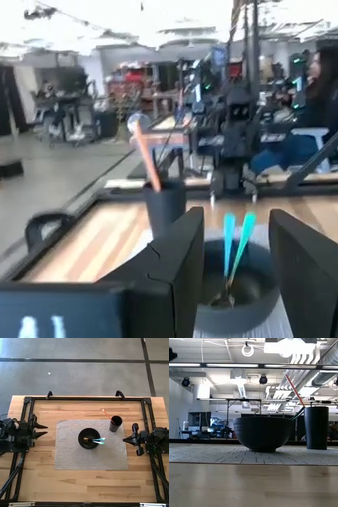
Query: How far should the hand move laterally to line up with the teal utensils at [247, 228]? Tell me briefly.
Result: From here, 1.5 in right.
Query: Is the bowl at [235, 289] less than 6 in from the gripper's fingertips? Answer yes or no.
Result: no
